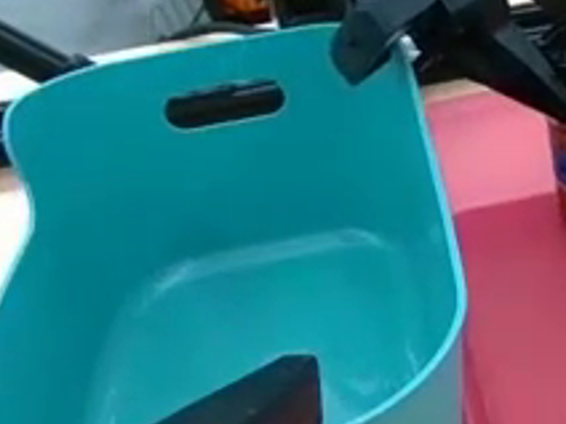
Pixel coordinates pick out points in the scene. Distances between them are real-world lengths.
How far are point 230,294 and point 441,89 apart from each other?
0.245 m

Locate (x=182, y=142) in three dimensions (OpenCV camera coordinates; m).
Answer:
(-0.048, -0.035, 0.466)

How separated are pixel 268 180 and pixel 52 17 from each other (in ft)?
10.184

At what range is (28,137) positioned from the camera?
1.445ft

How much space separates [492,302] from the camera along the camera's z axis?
415mm

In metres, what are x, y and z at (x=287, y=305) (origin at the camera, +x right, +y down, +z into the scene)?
(0.004, 0.048, 0.453)

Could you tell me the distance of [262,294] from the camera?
46.4 cm

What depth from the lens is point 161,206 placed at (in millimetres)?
480

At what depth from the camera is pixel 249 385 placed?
9.8cm

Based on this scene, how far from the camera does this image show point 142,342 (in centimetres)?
45.6

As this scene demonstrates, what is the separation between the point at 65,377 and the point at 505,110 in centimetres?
27.5

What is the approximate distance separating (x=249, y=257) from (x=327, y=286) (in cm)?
5.5

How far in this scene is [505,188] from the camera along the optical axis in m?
0.485

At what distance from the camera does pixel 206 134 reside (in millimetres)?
463

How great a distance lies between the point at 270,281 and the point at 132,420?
0.339ft

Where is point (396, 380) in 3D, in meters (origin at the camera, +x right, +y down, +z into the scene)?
(0.051, 0.075, 0.384)

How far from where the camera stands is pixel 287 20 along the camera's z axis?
0.602 metres

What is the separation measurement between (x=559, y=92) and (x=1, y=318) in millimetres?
259
